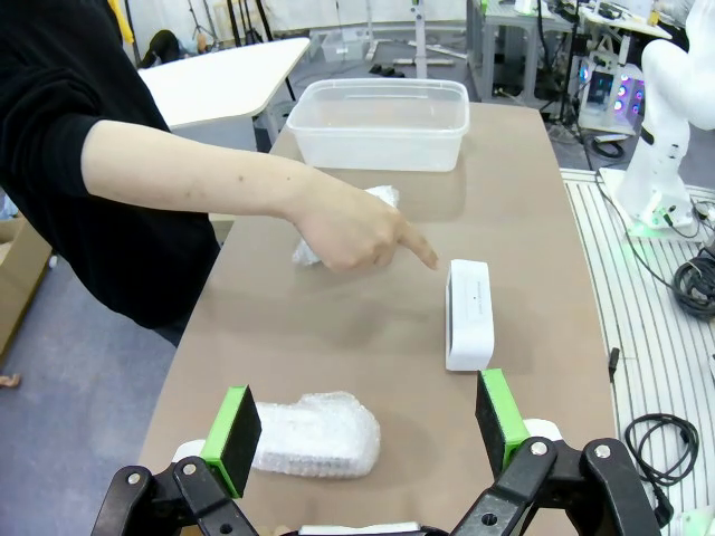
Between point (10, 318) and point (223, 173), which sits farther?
point (10, 318)

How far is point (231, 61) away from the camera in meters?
1.250

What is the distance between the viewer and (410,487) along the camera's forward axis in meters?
0.404

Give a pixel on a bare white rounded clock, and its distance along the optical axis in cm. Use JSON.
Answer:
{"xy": [469, 314], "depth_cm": 45.6}

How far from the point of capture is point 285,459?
366 mm

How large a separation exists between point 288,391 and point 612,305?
0.598m

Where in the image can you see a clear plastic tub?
[379, 122]

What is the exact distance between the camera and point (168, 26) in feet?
11.977

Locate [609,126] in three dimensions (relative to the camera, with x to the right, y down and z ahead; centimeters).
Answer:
(160.5, -95.6, 216.2)

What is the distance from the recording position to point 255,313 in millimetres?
570

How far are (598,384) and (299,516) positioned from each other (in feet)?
1.308

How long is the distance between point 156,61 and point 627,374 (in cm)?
488.5

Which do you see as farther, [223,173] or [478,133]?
[478,133]

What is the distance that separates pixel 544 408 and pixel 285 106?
1.851 meters

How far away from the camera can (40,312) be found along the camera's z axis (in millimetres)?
1854

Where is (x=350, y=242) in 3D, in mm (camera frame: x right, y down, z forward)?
(-11, -31, 401)

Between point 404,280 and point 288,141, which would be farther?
point 288,141

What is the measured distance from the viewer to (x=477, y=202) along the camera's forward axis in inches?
26.47

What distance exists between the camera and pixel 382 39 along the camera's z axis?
11.780 ft
